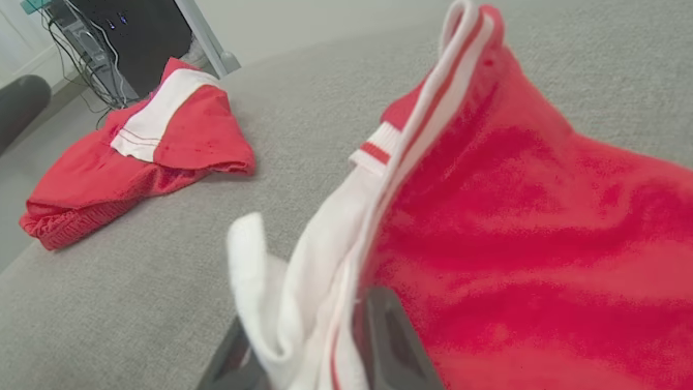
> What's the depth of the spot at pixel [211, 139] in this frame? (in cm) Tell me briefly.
Close to 35.1 centimetres.
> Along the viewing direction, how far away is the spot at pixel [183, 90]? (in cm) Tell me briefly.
I'd estimate 38.4 centimetres.
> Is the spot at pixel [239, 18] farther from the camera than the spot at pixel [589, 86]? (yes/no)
Yes
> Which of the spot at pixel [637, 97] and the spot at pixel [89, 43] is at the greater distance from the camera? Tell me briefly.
The spot at pixel [89, 43] sits farther back.
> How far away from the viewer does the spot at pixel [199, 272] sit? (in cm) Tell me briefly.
28.1 centimetres from the camera.
